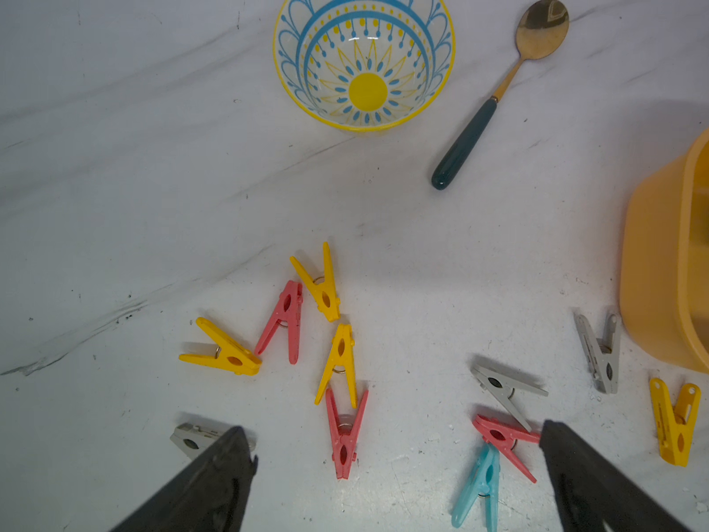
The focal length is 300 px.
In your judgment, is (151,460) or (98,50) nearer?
(151,460)

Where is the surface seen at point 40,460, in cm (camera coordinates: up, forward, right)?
(-12.7, 23.3, -21.8)

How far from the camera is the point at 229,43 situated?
263 mm

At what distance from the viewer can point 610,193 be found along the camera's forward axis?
224 millimetres

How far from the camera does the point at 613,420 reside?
0.670 ft

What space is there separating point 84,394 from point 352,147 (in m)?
0.261

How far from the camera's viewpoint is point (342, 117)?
0.236 metres

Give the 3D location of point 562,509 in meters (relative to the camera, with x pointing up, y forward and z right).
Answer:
(-0.048, 0.059, 0.044)

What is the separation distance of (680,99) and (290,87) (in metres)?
0.325

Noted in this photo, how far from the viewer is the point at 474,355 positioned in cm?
21.8

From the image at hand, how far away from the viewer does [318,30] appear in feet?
0.732

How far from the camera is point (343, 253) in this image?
234mm

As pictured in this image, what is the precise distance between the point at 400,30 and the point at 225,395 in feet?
0.945

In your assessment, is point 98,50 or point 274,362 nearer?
point 274,362

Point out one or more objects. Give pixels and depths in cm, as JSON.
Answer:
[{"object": "dark green handle", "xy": [467, 143], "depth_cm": 22.7}, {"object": "red clothespin", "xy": [346, 436], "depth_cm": 20.8}, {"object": "patterned bowl", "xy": [362, 64], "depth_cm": 24.3}]

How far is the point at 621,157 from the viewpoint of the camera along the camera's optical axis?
227 mm

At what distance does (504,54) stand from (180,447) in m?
0.381

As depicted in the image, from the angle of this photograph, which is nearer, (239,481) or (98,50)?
(239,481)
